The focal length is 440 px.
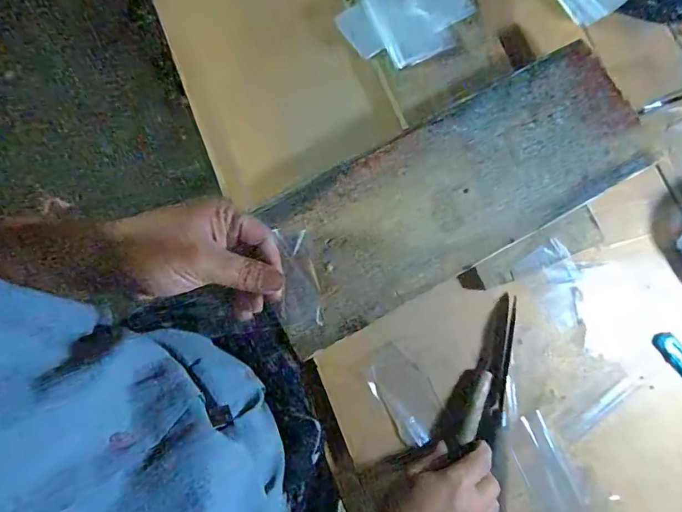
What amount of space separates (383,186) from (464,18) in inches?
10.13

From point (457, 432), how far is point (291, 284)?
0.799ft

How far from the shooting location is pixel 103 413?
10.27 inches

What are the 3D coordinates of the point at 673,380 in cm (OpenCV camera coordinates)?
(40.5, 15.1, 49.7)

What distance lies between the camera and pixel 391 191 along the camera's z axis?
0.500m

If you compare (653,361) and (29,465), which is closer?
(29,465)

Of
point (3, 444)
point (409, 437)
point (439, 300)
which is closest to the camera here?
point (3, 444)

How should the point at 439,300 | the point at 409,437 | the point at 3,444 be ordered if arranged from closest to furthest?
the point at 3,444, the point at 409,437, the point at 439,300

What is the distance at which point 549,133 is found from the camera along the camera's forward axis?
494mm

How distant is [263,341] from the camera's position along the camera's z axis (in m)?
0.467

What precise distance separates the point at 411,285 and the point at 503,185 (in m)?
0.158

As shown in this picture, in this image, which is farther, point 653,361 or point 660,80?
point 660,80

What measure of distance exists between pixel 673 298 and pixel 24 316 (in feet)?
2.223

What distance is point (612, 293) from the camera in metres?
0.519

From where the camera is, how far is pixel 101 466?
243 mm

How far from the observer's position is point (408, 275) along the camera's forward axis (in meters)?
0.484

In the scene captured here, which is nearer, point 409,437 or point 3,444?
point 3,444

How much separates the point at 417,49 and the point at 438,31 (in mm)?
38

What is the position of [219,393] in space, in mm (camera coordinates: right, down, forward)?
(-100, 116, 381)

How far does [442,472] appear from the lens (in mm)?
405

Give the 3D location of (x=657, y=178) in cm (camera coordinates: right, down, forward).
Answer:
(41.3, -10.1, 53.6)

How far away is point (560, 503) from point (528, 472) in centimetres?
4.5

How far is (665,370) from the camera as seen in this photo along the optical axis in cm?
49.5
